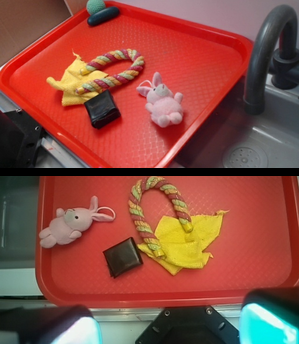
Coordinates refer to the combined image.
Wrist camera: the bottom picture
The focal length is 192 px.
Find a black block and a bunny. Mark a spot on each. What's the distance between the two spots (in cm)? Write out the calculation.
Black block: at (122, 256), depth ~ 27.4 cm
Bunny: at (74, 223), depth ~ 27.4 cm
Gap in the image plane ~ 8.7 cm
Depth gap = 27.4 - 27.4 = 0.0 cm
Distance = sqrt(gap in the image plane**2 + depth gap**2) = sqrt(8.7**2 + 0.0**2) = 8.7 cm
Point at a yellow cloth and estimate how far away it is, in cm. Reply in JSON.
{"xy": [189, 245], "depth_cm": 26.8}
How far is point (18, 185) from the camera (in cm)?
31.1
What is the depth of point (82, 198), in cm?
30.0
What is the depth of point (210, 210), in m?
0.30
